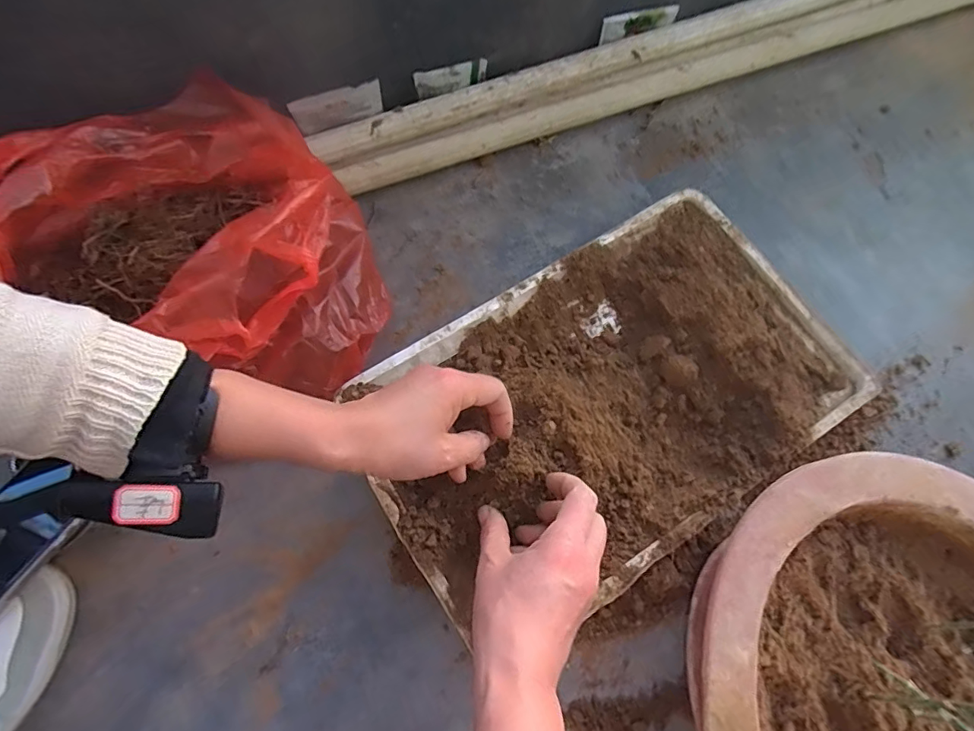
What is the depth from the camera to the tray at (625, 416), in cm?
41.0
